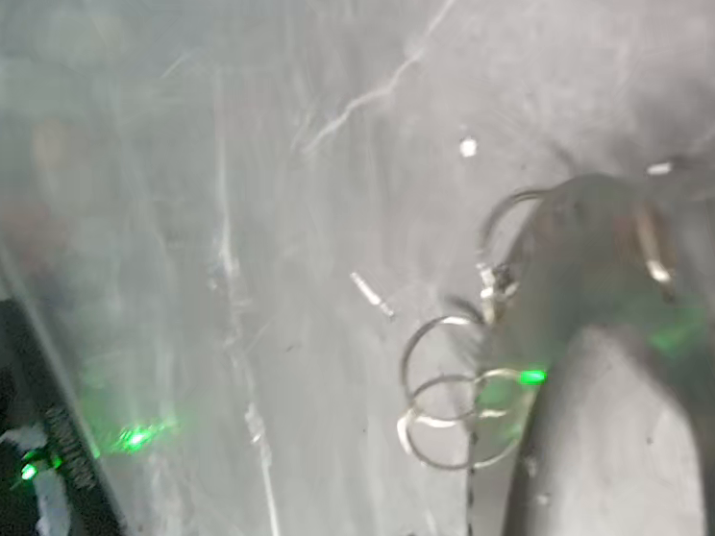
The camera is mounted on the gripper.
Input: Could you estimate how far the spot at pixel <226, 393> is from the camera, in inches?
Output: around 9.9 in
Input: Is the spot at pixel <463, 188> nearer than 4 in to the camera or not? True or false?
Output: false
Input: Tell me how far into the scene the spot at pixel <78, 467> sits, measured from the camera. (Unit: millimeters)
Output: around 343 mm
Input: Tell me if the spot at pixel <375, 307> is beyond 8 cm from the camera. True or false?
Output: true
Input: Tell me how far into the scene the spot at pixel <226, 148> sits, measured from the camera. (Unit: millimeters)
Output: around 236 mm
